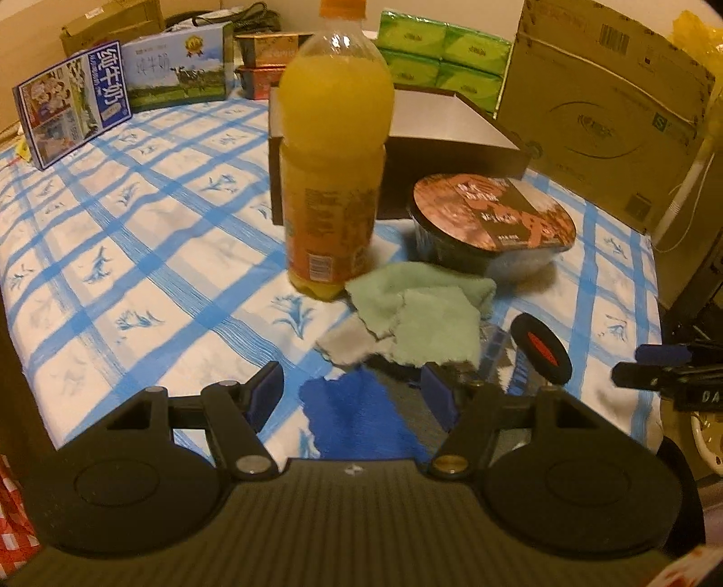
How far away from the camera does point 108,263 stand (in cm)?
33.7

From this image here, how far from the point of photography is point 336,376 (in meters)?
0.287

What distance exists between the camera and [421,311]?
0.260 metres

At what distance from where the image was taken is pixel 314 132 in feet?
0.701

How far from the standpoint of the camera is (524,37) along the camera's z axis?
44.1 cm

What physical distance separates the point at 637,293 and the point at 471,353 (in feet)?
1.340

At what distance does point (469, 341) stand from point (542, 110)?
55.2cm

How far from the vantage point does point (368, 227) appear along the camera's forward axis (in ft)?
0.964

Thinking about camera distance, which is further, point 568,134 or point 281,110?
point 568,134

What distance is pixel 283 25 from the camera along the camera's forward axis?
119.0 centimetres

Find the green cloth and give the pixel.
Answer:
[420,312]

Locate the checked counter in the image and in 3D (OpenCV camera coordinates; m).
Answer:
(136, 253), at (-0.265, -0.040, 0.353)

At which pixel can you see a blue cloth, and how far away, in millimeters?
(357,416), 249 millimeters

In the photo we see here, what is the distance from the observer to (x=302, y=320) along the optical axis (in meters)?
0.324

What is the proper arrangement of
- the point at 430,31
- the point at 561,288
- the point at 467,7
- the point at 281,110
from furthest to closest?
the point at 467,7
the point at 430,31
the point at 561,288
the point at 281,110

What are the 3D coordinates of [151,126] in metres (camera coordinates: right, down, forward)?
(-0.455, -0.362, 0.603)

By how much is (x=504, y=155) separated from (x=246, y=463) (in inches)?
17.42

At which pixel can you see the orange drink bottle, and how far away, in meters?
[335,149], 0.224 meters

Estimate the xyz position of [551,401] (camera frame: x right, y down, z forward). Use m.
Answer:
(0.056, 0.033, 0.080)

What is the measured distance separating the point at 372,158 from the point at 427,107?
1.358ft

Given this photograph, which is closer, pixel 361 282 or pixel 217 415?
pixel 217 415

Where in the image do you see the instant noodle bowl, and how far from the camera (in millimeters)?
(493, 217), 320 millimeters
